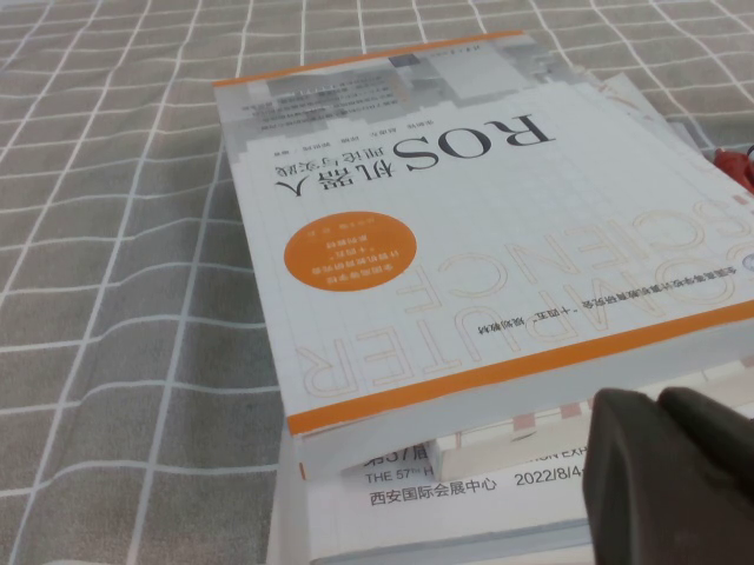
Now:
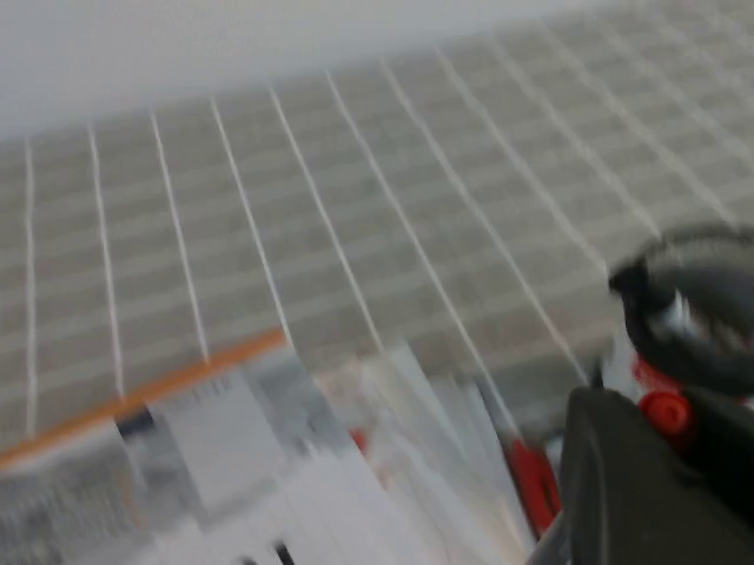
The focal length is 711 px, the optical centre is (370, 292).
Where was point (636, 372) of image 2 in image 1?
out of view
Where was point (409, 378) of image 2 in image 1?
[626, 95]
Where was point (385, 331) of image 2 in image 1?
hidden
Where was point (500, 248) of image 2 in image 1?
[709, 60]
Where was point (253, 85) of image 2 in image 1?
out of view
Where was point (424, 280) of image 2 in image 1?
[637, 70]
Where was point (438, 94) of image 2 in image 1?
out of view
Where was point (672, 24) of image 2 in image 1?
out of view
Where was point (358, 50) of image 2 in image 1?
out of view
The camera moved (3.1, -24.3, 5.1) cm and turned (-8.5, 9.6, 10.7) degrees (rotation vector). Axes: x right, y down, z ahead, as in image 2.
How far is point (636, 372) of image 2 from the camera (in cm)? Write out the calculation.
Match in image 1: out of view, so can't triangulate
Depth ≈ 31.2 cm
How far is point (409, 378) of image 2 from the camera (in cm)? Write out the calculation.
Match in image 1: (626, 95)
Lens distortion: small
Corrected for the turn = (626, 95) rotated by (8.5, -9.6, -10.7) degrees = (458, -48)
Shift in y = -48 - 378 = -426 px
Pixels from centre = -48 - 292 = -340 px
Depth = (focal length · move down - pixels from centre · move ahead) / shift = (711 · (-24.3) - (-340) · 5.1) / (-426) = (-17277.3 - (-1734)) / (-426) = -15543.3 / (-426) = 36.5 cm
